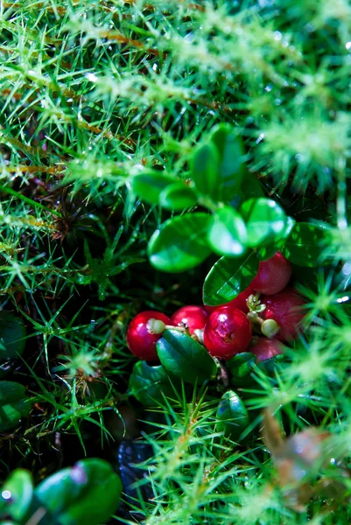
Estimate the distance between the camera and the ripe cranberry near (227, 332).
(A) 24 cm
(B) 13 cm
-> (B)
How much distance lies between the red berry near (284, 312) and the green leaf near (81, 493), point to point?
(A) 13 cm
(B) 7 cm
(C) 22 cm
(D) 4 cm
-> (D)
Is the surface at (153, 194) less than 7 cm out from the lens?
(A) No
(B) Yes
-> (A)
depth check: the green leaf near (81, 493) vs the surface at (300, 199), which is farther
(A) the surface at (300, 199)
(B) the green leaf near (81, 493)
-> (A)
